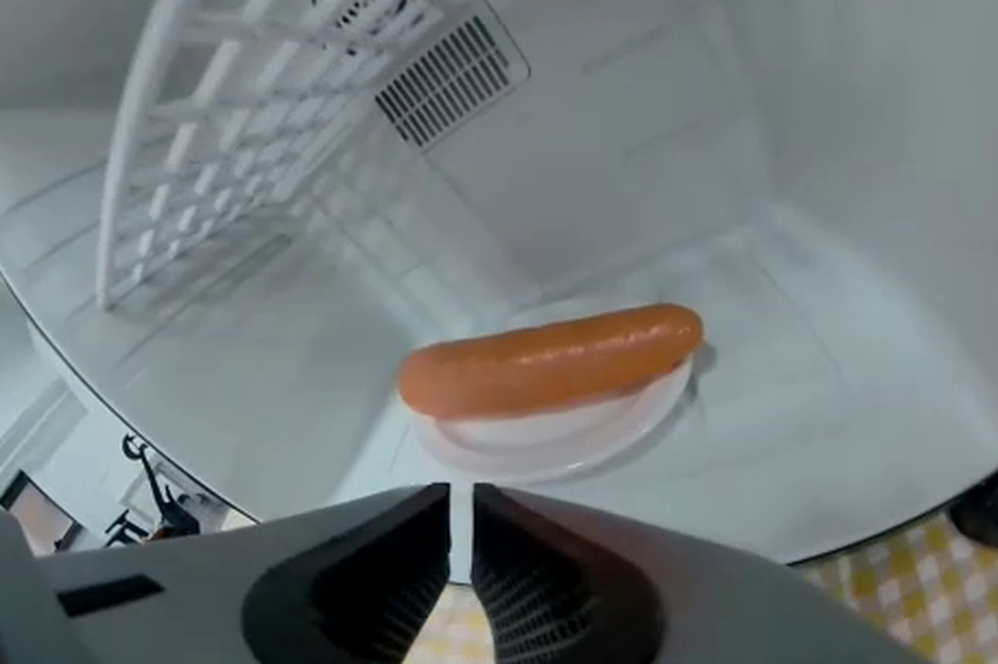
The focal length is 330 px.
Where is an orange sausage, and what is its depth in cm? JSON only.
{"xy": [566, 363], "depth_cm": 15.4}
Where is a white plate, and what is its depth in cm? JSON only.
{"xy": [553, 444], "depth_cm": 15.9}
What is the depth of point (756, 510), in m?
0.09
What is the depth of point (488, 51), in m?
0.16
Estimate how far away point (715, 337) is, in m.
0.14
